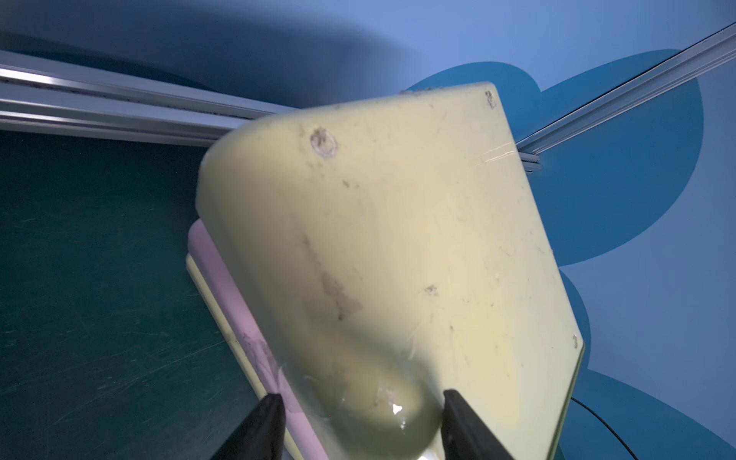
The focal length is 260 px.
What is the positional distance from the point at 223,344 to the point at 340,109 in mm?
246

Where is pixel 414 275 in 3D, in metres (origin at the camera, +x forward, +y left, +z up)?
(0.102, -0.020, -0.015)

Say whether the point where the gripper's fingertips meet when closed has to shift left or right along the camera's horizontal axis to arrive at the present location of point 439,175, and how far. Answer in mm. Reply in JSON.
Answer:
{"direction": "right", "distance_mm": 35}

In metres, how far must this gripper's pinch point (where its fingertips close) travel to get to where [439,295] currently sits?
0.043

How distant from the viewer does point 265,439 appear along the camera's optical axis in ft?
0.242

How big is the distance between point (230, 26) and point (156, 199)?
157mm

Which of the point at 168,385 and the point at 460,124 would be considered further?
the point at 168,385

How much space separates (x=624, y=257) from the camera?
1.675 feet

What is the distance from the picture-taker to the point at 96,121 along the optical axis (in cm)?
16.4

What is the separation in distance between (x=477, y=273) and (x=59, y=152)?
32.9 centimetres

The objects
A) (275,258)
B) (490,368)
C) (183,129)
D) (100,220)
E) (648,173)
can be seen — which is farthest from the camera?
(648,173)

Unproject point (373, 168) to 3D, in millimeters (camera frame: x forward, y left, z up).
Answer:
(99, -3, 24)

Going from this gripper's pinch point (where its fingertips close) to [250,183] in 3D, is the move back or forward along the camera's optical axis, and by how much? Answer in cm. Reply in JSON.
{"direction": "back", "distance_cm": 1.9}

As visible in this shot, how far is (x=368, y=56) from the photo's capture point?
260mm

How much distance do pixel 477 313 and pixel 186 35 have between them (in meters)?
0.276

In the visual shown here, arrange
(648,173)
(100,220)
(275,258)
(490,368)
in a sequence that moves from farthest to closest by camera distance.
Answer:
(648,173) → (100,220) → (490,368) → (275,258)

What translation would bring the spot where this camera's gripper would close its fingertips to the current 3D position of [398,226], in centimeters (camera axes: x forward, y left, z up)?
(0.6, -1.3, 5.4)

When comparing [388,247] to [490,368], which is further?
[490,368]

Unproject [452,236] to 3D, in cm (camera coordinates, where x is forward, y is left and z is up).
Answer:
(12.1, -4.1, 0.0)

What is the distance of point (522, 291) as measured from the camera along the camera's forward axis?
0.518 feet

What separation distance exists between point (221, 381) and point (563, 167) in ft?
2.330

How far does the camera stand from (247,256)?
80 millimetres

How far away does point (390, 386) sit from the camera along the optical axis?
0.279 feet

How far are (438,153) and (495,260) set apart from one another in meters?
0.064

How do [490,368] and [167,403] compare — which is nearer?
[490,368]

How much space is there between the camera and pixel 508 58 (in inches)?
12.21

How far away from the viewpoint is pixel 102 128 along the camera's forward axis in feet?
0.564
